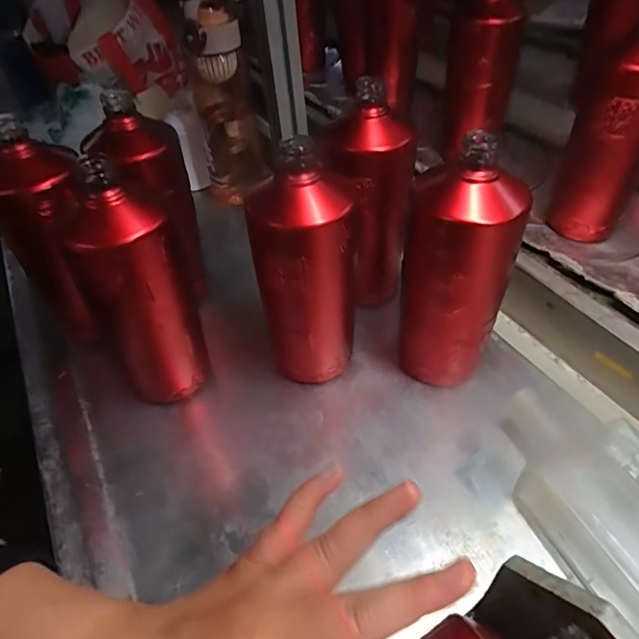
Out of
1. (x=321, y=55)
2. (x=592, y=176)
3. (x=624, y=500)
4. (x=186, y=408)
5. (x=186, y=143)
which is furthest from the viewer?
(x=321, y=55)

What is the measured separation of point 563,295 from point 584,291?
0.033 metres

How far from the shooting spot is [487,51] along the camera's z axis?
1.929 ft

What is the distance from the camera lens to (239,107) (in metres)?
0.699

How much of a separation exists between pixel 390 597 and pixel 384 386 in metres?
0.268

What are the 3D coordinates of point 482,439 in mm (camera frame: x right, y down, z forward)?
(134, 98, 401)

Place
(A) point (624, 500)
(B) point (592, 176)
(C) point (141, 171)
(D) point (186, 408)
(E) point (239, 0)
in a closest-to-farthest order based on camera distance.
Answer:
(A) point (624, 500), (C) point (141, 171), (D) point (186, 408), (B) point (592, 176), (E) point (239, 0)

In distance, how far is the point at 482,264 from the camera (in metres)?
0.350

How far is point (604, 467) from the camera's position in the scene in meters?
0.332

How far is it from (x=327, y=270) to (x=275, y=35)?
0.440 meters

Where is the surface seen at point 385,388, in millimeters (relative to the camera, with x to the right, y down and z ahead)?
(61, 63, 450)

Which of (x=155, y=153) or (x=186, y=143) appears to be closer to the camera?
(x=155, y=153)

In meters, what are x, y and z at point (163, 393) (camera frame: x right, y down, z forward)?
(-0.138, 0.066, 0.434)

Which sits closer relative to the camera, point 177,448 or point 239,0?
point 177,448

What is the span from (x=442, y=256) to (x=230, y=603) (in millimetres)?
263

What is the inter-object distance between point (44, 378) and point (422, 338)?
35.5cm

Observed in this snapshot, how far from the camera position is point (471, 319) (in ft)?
1.266

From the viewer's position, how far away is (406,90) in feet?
2.794

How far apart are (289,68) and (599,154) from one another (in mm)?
410

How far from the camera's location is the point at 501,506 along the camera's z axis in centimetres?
38.2

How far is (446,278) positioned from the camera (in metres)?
0.369

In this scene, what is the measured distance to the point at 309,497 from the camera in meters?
0.238

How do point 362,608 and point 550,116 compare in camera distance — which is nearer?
point 362,608
